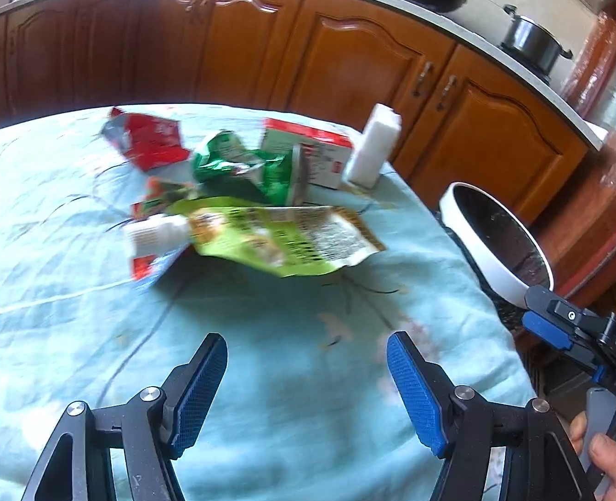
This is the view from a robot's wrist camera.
Please compute the straight-line distance between point (500, 247) and the large yellow-green snack bag at pixel (285, 243). (in meters) It comes to 0.432 meters.
what's the real distance the pale turquoise cloth at pixel (285, 362) to point (372, 457)
(in meters) Approximately 0.081 meters.
Answer this for the image: the white block closer to the camera than point (311, 430)? Write 1 for yes and 0 for no. 0
Please determine how far apart the crushed green packet at pixel (248, 169) and point (321, 184) are. (in meters) Best guess: 0.117 meters.
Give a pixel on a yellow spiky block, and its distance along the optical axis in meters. I don't see the yellow spiky block anywhere in the frame.
